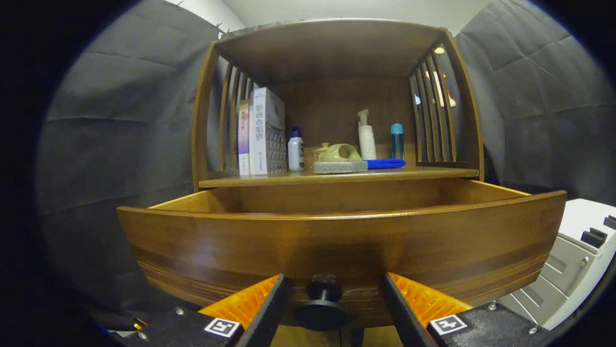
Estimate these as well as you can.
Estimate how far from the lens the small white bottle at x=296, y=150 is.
54.0 cm.
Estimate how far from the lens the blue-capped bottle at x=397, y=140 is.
53.6 cm.
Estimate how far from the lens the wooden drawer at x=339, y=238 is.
13.9 cm.
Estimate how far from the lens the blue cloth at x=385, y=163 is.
48.1 cm.
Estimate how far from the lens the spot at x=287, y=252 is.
14.6 cm.
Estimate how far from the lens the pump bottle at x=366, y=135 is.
56.2 cm.
